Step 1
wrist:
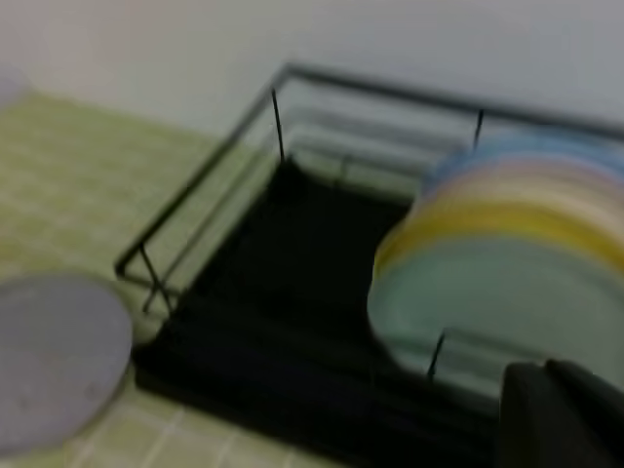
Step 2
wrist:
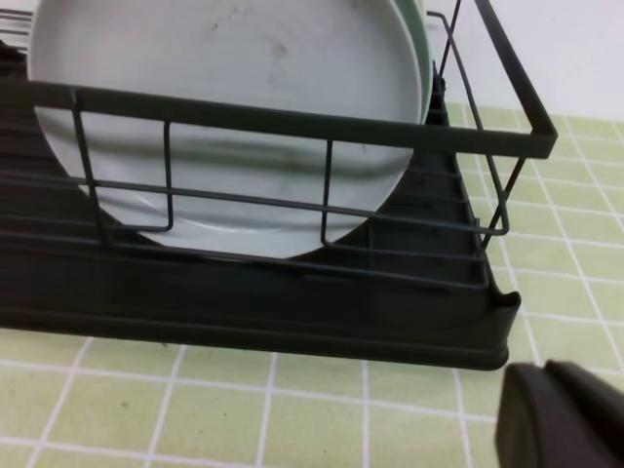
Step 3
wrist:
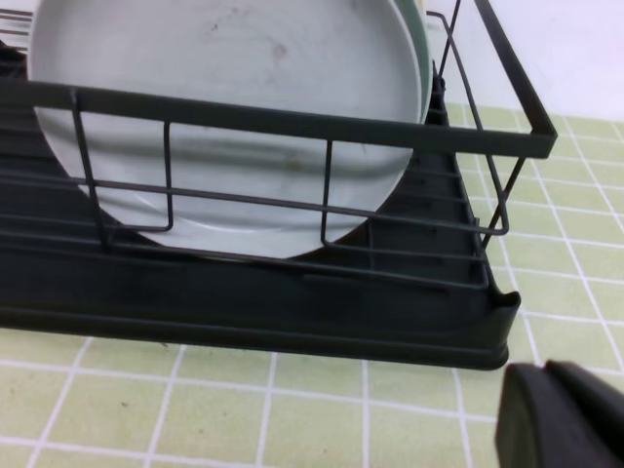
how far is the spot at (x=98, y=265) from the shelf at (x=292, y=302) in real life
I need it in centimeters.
11 centimetres
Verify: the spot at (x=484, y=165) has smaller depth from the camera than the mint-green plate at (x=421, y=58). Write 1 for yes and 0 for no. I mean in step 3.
0
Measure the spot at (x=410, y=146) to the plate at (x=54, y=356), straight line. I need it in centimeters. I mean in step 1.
38 centimetres
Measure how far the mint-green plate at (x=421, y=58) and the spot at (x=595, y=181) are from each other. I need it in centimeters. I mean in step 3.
27 centimetres
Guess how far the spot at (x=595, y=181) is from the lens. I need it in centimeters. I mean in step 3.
49 centimetres
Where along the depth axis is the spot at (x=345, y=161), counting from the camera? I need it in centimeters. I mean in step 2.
33 centimetres
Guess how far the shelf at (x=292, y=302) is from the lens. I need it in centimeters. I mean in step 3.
33 centimetres
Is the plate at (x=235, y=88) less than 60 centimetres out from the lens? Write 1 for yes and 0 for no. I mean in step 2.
1
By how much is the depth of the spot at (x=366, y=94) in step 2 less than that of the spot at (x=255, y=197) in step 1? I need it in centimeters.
31 centimetres
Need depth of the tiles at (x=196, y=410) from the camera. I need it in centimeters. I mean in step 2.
28 centimetres
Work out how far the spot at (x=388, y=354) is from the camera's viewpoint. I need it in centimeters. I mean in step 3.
32 centimetres
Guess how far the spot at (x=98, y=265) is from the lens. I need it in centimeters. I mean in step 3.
34 centimetres
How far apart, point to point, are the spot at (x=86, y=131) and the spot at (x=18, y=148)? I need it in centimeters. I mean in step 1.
8 centimetres
